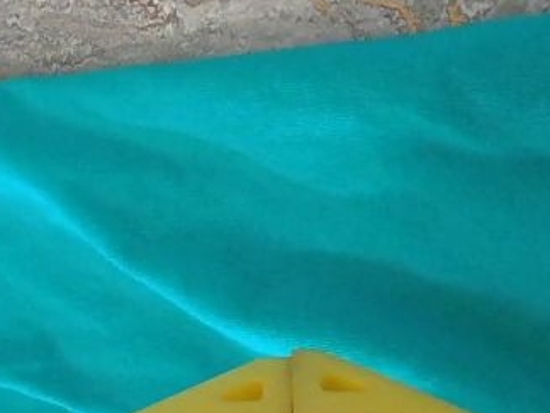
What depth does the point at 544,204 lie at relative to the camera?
4.52 inches

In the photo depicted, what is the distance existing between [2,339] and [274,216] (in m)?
0.10

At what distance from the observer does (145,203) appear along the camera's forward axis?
0.509 ft

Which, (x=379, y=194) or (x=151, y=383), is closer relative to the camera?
(x=379, y=194)

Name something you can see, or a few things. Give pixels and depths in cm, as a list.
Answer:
- teal cloth [416, 186]: 12.5 cm

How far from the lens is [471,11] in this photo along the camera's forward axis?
12.0 centimetres

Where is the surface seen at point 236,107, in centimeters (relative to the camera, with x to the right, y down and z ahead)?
(-0.8, -2.1, 13.8)

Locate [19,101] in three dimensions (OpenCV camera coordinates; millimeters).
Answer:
(-67, -28, 172)

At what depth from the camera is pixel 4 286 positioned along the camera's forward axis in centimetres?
19.3

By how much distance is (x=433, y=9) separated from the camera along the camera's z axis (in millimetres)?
124

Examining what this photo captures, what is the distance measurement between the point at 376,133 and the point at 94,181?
0.07 meters

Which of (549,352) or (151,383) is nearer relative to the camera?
(549,352)

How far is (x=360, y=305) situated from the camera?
134mm

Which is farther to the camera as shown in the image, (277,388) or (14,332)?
(14,332)

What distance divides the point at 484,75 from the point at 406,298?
4.5cm

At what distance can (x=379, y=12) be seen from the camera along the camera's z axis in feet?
0.42

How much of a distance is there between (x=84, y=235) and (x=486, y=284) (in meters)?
0.09

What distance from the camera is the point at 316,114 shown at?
128 mm
